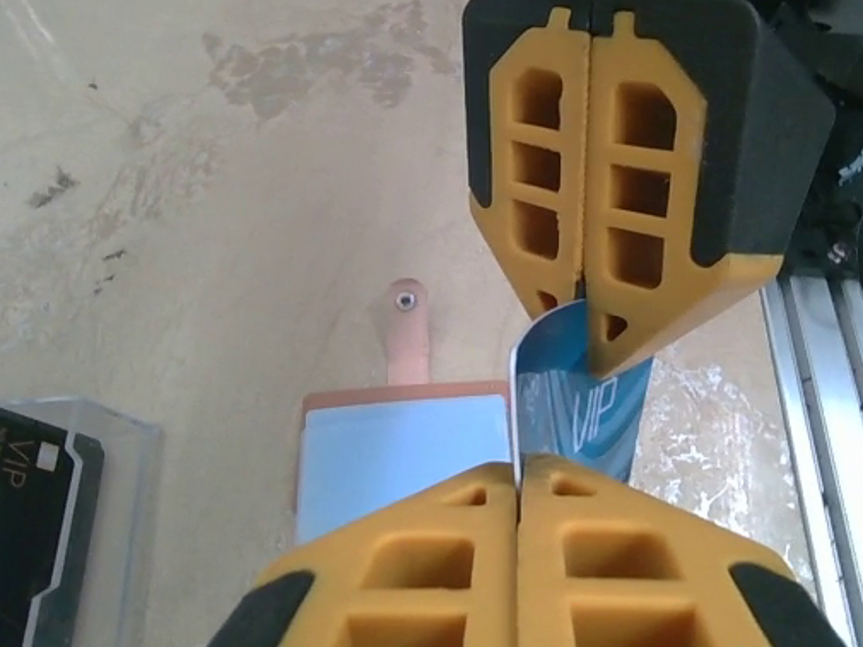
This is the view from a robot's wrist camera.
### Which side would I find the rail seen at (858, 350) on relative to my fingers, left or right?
right

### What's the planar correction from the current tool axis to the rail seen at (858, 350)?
right 18.8 cm, then down 13.9 cm

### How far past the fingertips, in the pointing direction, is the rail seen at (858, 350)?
23.1 cm

